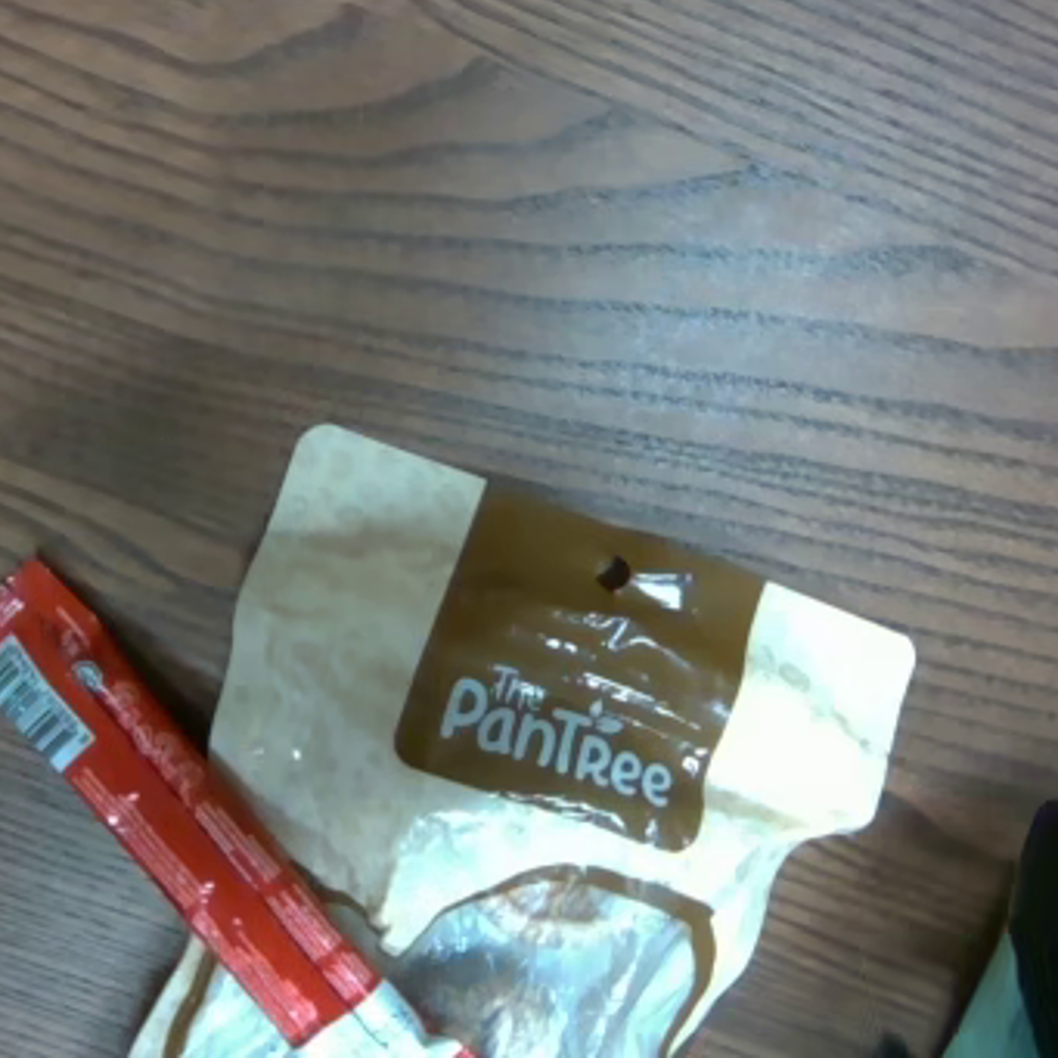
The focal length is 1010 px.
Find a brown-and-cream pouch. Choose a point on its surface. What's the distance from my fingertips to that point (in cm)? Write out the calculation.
Where the fingertips would meet: pixel (455, 860), depth ≈ 9.5 cm
Brown-and-cream pouch: pixel (547, 718), depth ≈ 22.0 cm
Forward = object depth - fingertip depth = 22.0 - 9.5 = 12.5 cm
Right of the fingertips ≈ 1.9 cm
Down from the fingertips ≈ 1.3 cm
Distance = √(forward² + right² + down²) = √(12.5² + 1.9² + 1.3²) = 12.7 cm
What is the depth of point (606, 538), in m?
0.230
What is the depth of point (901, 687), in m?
0.242
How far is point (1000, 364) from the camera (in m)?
0.233
